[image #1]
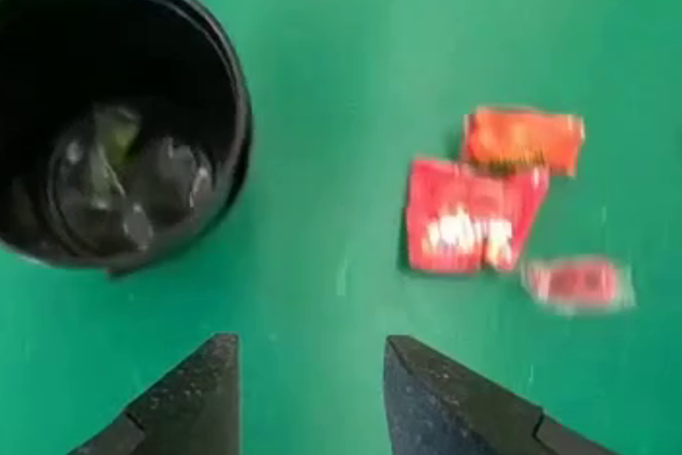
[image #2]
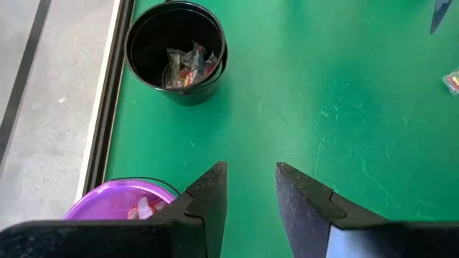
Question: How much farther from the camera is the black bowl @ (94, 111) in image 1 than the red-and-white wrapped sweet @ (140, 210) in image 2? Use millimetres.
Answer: 52 millimeters

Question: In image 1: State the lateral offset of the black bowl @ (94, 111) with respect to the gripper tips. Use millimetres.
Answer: left 112 millimeters

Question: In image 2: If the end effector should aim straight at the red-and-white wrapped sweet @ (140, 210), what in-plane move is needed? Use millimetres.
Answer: left 143 millimeters / down 166 millimeters

